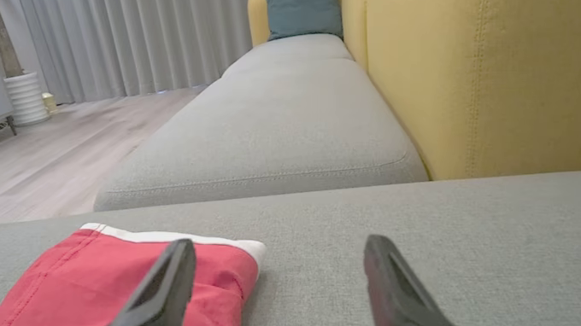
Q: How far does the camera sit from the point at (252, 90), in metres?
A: 1.122 m.
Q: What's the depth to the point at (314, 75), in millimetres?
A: 1258 mm.
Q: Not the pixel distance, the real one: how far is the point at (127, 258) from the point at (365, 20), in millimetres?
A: 1518 mm.
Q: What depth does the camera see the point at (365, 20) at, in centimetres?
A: 162.6 cm.
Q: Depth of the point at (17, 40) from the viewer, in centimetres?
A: 356.5 cm.
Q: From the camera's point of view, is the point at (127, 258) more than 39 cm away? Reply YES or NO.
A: NO.
